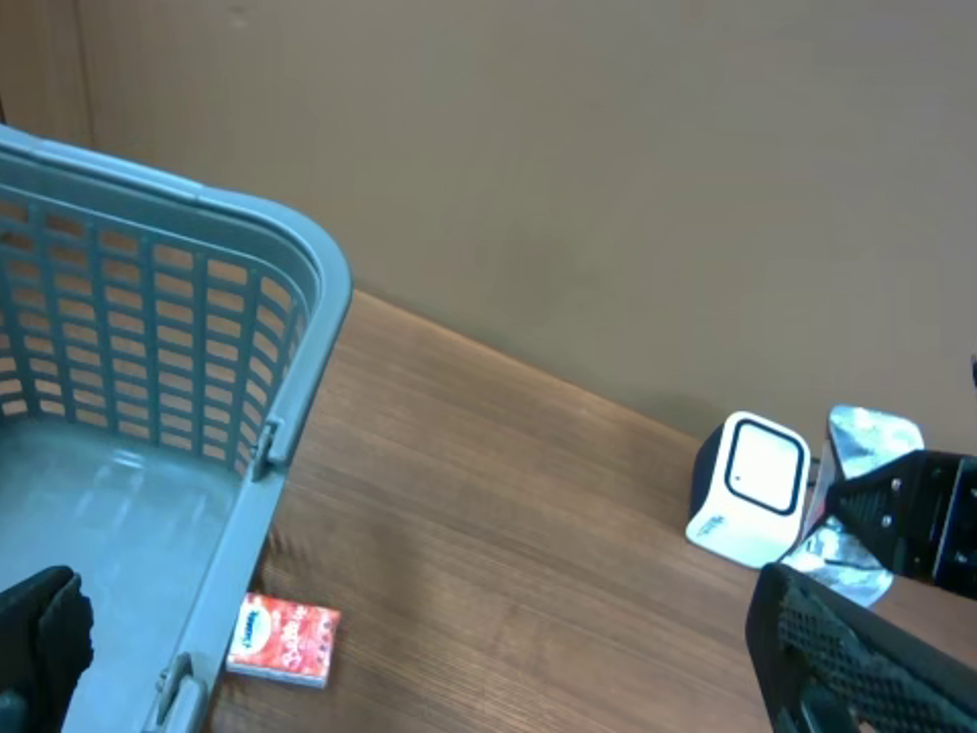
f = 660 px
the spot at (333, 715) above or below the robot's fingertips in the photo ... below
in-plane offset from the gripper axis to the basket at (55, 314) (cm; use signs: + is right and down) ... (-25.1, 9.3)
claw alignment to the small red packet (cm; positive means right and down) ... (-9.9, 31.3)
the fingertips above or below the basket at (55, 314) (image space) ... below
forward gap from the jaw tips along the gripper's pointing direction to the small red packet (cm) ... 26.2
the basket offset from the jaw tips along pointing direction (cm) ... 35.0
